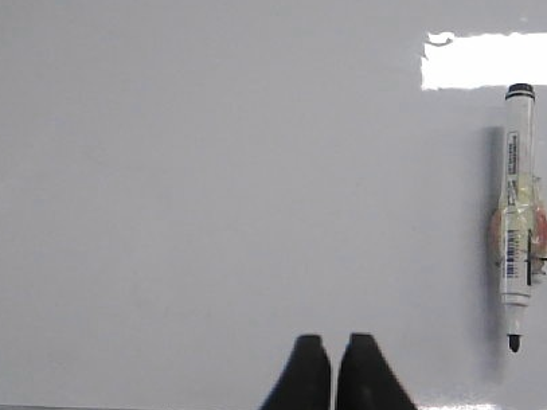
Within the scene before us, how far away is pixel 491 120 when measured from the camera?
361mm

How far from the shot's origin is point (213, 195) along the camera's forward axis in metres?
0.362

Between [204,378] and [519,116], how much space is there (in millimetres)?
207

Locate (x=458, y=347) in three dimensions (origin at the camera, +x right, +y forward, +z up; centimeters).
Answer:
(9.3, 32.6, -7.1)

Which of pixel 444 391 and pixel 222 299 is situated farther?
pixel 222 299

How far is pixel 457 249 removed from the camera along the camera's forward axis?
341mm

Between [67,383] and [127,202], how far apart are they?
3.74 inches

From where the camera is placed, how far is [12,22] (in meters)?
0.406

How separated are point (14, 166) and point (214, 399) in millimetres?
168

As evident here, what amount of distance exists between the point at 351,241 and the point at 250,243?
53mm

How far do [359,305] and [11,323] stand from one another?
0.175 m

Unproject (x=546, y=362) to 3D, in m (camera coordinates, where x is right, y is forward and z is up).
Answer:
(0.135, 0.320, -0.078)

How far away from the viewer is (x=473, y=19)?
381 millimetres

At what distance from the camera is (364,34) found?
1.262ft

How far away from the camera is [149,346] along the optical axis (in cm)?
34.0

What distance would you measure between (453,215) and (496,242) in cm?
2.9

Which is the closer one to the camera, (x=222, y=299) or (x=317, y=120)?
(x=222, y=299)

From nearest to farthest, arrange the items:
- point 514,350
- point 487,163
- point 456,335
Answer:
point 514,350 < point 456,335 < point 487,163

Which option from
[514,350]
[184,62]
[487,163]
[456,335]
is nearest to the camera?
[514,350]

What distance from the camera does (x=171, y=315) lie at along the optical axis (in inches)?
13.52

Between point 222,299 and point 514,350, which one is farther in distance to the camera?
point 222,299

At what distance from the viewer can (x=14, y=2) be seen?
41.0 centimetres

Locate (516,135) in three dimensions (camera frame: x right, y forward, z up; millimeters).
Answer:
(126, 333, 36)
